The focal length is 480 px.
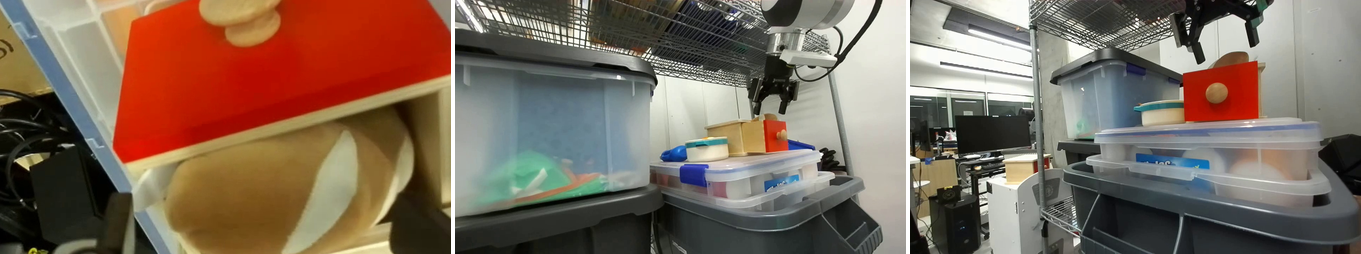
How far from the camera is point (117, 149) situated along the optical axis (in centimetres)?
17.3

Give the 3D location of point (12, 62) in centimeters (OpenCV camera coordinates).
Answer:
(-22.4, -6.8, 48.9)

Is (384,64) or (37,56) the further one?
(37,56)

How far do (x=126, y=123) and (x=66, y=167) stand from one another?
30.8 centimetres

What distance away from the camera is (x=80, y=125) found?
0.287 m

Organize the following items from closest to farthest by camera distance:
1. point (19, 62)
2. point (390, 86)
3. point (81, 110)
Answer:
point (390, 86), point (81, 110), point (19, 62)

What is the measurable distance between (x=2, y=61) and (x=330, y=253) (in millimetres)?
432

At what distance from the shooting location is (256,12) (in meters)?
0.170

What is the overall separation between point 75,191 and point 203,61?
0.987 ft

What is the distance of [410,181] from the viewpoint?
0.688ft

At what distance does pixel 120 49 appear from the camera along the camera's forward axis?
25.0cm

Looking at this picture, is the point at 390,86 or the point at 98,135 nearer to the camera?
the point at 390,86

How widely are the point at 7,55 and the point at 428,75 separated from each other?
1.525ft

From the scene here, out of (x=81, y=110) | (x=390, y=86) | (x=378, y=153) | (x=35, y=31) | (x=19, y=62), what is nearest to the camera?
(x=390, y=86)

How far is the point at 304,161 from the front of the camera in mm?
163

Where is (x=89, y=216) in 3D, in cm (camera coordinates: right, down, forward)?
(-12.5, 8.2, 42.5)

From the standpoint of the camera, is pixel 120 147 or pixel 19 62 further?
pixel 19 62

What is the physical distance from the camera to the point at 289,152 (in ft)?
0.537

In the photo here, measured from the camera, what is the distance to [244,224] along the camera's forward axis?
16.2 cm

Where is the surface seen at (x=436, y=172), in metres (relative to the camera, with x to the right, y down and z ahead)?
(0.077, 0.017, 0.185)

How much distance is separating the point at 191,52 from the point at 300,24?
1.75 inches

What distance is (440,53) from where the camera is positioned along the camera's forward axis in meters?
0.151

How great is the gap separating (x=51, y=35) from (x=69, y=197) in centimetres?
24.1
